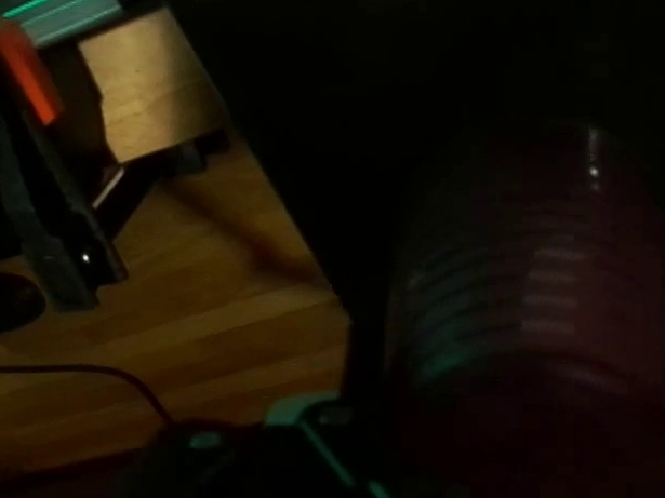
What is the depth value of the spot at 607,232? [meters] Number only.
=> 0.16
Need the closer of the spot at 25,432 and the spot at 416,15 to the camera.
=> spot at 416,15
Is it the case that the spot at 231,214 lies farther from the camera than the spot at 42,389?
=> no
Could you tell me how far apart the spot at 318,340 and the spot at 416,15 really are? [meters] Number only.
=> 1.33
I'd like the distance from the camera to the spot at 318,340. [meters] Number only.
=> 1.50
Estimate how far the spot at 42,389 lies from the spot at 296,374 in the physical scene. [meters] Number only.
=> 0.73
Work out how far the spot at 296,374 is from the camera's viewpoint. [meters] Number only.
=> 1.57
